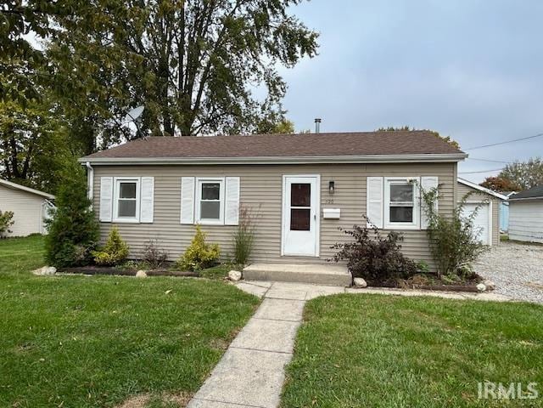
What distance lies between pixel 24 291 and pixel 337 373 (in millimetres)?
5262

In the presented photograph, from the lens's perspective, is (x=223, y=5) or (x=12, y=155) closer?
(x=223, y=5)

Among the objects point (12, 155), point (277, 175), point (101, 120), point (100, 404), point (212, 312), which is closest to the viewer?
point (100, 404)

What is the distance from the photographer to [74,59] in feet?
9.52

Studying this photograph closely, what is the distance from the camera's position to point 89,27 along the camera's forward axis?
3.22m

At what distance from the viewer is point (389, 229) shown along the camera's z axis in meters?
7.18

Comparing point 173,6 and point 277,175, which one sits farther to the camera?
point 277,175

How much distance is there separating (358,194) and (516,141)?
2397cm

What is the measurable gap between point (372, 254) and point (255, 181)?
315cm

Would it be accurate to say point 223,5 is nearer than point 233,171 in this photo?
No

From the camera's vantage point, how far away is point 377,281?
639 centimetres

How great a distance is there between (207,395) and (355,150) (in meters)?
6.23

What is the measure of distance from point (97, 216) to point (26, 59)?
6.44 meters

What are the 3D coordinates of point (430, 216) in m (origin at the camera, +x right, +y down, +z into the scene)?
(3.34, 0.26, 6.84)

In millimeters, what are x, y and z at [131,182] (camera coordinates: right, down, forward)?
(-3557, -551, 8297)

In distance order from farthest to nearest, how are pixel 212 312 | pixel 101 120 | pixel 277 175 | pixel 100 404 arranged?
pixel 101 120
pixel 277 175
pixel 212 312
pixel 100 404

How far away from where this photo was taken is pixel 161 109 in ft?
51.1

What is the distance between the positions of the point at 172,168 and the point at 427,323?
645cm

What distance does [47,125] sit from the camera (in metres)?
20.2

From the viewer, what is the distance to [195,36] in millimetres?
17594

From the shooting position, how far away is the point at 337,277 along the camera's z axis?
20.4 feet

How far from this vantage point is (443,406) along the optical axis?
2297 mm

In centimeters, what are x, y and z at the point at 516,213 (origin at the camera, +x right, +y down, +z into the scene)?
(1346, 54, 1791)
